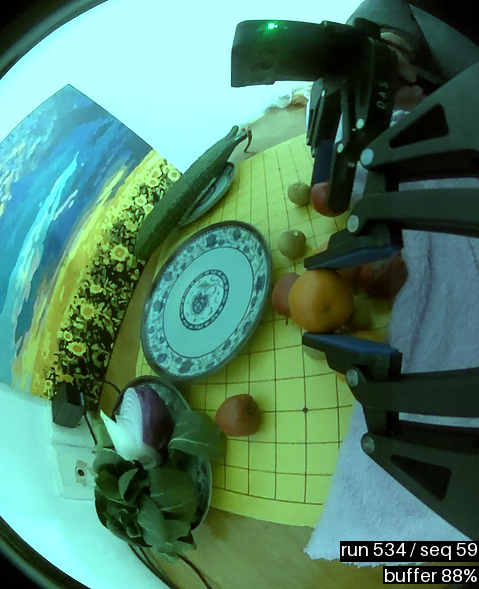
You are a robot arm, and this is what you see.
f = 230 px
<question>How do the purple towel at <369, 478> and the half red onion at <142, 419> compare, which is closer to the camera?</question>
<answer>Between the purple towel at <369, 478> and the half red onion at <142, 419>, the one that comes first in depth is the purple towel.</answer>
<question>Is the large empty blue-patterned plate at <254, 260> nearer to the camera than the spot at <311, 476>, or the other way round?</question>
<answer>The spot at <311, 476> and the large empty blue-patterned plate at <254, 260> differ in depth, and the closer of them is the spot at <311, 476>.</answer>
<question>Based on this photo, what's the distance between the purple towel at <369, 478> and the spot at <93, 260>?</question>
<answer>distance from the purple towel at <369, 478> to the spot at <93, 260> is roughly 41.6 cm</answer>
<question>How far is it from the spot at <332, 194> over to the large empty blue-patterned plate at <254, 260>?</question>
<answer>From the spot at <332, 194> to the large empty blue-patterned plate at <254, 260> it is 9.4 cm.</answer>
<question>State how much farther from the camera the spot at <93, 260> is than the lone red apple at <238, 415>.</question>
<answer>Taking the lone red apple at <238, 415> as the reference, the spot at <93, 260> is farther away by 15.5 cm.</answer>
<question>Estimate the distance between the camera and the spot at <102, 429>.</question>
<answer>The photo places the spot at <102, 429> at a depth of 18.0 cm.</answer>
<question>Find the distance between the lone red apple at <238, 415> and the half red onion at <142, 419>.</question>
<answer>The distance from the lone red apple at <238, 415> to the half red onion at <142, 419> is 7.6 cm.</answer>
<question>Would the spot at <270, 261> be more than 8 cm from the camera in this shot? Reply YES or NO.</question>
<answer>YES</answer>
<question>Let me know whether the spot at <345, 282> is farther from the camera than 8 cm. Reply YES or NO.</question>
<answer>YES</answer>
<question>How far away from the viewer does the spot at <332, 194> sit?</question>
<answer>The camera is separated from the spot at <332, 194> by 13.9 cm.</answer>
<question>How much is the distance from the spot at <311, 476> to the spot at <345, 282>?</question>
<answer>The distance separating the spot at <311, 476> and the spot at <345, 282> is roughly 12.6 cm.</answer>
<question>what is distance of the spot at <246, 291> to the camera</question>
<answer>The spot at <246, 291> is at a depth of 19.9 cm.</answer>
